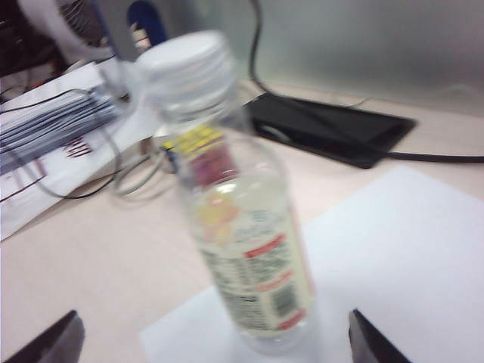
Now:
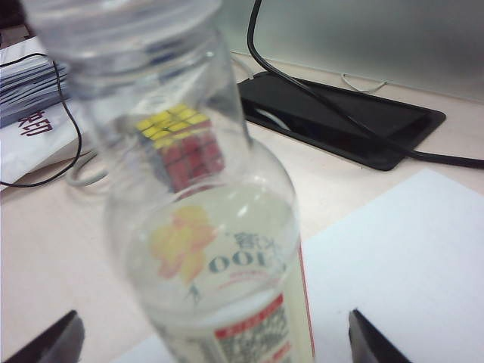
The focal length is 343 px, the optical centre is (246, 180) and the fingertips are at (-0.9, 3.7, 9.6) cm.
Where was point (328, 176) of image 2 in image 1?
[321, 175]
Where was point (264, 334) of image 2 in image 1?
[275, 258]
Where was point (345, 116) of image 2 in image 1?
[332, 127]
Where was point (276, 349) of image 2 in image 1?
[284, 270]
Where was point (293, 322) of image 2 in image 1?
[294, 256]
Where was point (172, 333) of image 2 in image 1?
[218, 257]
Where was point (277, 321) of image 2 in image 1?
[283, 250]
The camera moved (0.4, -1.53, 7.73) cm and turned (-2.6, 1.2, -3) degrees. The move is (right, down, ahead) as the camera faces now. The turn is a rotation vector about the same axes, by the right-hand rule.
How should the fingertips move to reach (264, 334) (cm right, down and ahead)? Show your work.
Match in image 1: (275, 258)
Lens distortion: small
With the camera's turn undone = (275, 258) rotated by (2.6, -1.2, 3) degrees = (264, 243)
Parallax in y = 243 - 334 = -91 px
Pixels from centre = 243 - 180 = 63 px
Depth = (focal length × move down - pixels from centre × move ahead) / parallax = (343 × (-1.53) - 63 × 7.73) / (-91) = (-524.79 - 486.99) / (-91) = -1011.78 / (-91) = 11.1 cm
Right of the camera = (x - centre x) × depth / focal length = (264 - 246) × 11.1 / 343 = 0.6 cm
Down from the camera = (y - centre y) × depth / focal length = (334 - 180) × 11.1 / 343 = 5.0 cm
From the fingertips = (right, down, depth) - fingertips = (0.6, 5.0, 11.1) - (-0.9, 3.7, 9.6) = (1.5, 1.3, 1.5) cm
Is that point where the fingertips would close? no
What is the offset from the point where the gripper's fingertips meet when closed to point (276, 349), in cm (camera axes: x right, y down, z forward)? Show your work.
Match in image 1: (284, 270)
Lens distortion: small
With the camera's turn undone = (284, 270) rotated by (2.6, -1.2, 3) degrees = (272, 255)
Parallax in y = 255 - 349 = -94 px
Pixels from centre = 255 - 180 = 75 px
Depth = (focal length × move down - pixels from centre × move ahead) / parallax = (343 × (-1.53) - 75 × 7.73) / (-94) = (-524.79 - 579.75) / (-94) = -1104.54 / (-94) = 11.8 cm
Right of the camera = (x - centre x) × depth / focal length = (276 - 246) × 11.8 / 343 = 1.0 cm
Down from the camera = (y - centre y) × depth / focal length = (349 - 180) × 11.8 / 343 = 5.8 cm
From the fingertips = (right, down, depth) - fingertips = (1.0, 5.8, 11.8) - (-0.9, 3.7, 9.6) = (1.9, 2.1, 2.2) cm
Is that point where the fingertips would close? no
